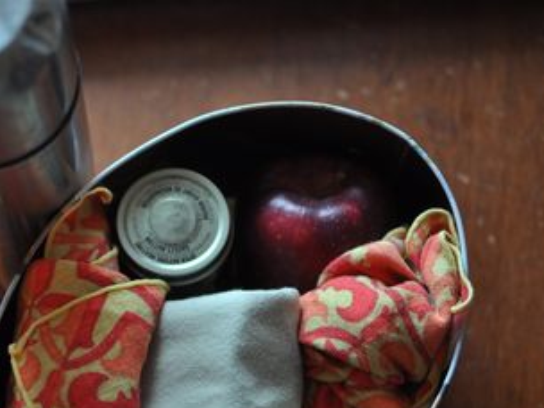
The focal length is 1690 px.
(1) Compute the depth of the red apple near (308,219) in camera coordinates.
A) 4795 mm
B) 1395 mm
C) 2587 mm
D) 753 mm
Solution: D) 753 mm
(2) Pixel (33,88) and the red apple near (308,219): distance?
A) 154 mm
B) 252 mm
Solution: A) 154 mm
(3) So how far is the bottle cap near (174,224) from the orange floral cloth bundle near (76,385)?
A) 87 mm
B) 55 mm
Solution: A) 87 mm
